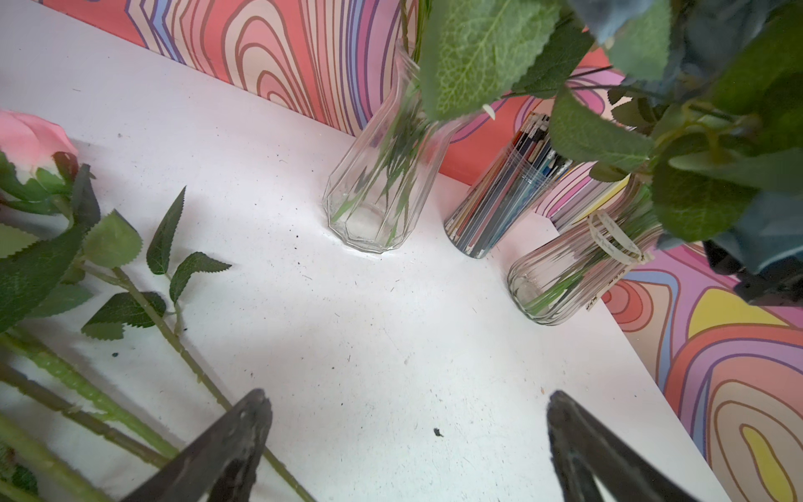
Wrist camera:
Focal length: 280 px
Figure out whether the vase seen at [558, 279] lies left or right of the hand.
Right.
How much approach distance remains between the fingertips and the vase seen at [558, 279] in millimeters?
About 249 millimetres.
What's the planar correction from the current tool axis to the thick green stem seen at [73, 412] in millimeters?
Left by 171 millimetres / down by 50 millimetres.
i need the depth for the thick green stem seen at [73, 412]
In millimeters, please.
About 145 millimetres.
